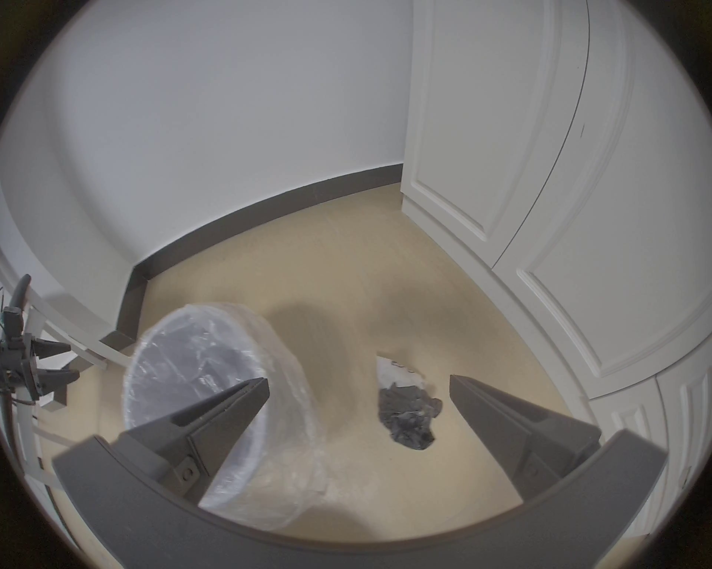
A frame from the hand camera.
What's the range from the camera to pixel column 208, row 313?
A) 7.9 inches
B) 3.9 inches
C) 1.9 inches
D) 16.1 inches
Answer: A
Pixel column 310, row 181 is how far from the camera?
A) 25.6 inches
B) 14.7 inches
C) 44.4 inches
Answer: A
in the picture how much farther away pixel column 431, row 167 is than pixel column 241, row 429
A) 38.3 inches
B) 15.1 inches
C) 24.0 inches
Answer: B
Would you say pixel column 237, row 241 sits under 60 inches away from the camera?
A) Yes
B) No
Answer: A
